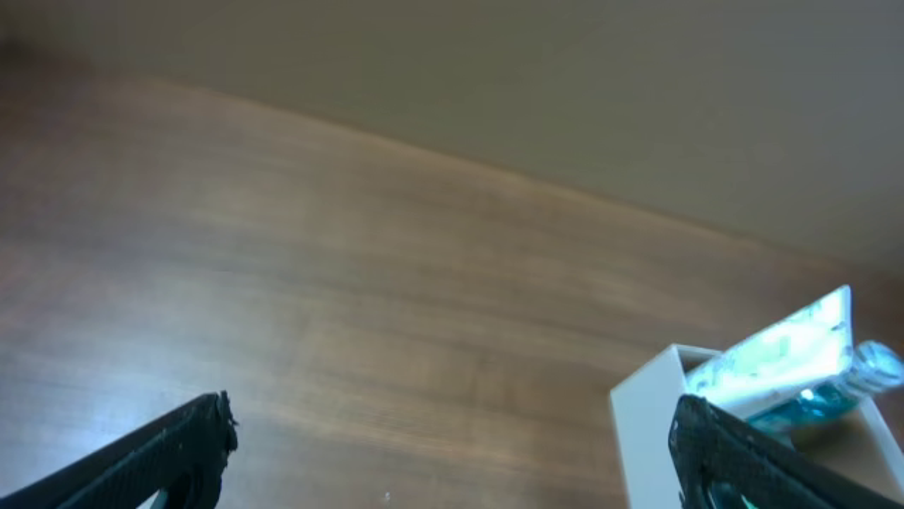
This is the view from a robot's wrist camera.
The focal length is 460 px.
the blue bottle observed depth - 13.2 inches
L/R of the blue bottle w.r.t. gripper - right
